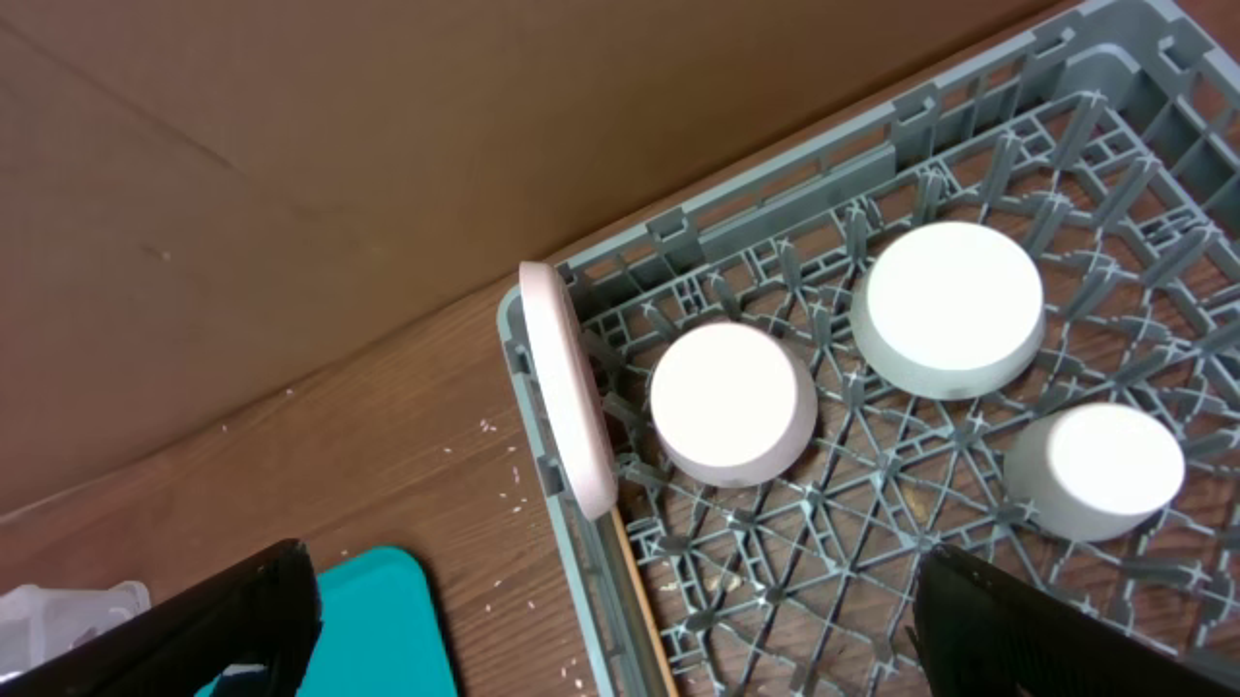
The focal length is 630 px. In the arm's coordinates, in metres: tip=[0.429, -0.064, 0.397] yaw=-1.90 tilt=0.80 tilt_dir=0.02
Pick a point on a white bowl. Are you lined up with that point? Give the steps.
White bowl: at (944, 316)
Spot straight below the gripper: (795, 553)
Gap right in the image ≈ 0.104 m
Gap up in the image ≈ 0.139 m
Image right, in the arm's axes = (cos(yaw), sin(yaw)) = (cos(-1.90), sin(-1.90)) = (-0.323, -0.946)
Image up, in the arm's axes = (-sin(yaw), cos(yaw)) = (0.946, -0.323)
Move = gap right · image right + gap up · image up = 0.104 · (-0.323, -0.946) + 0.139 · (0.946, -0.323) = (0.098, -0.143) m
Target = tip + move = (0.429, -0.064) + (0.098, -0.143) = (0.527, -0.207) m
Distance to move = √(0.098² + (-0.143)²) = 0.173 m
Lined up (within 0.02 m)? 0.173 ≥ 0.02, so no
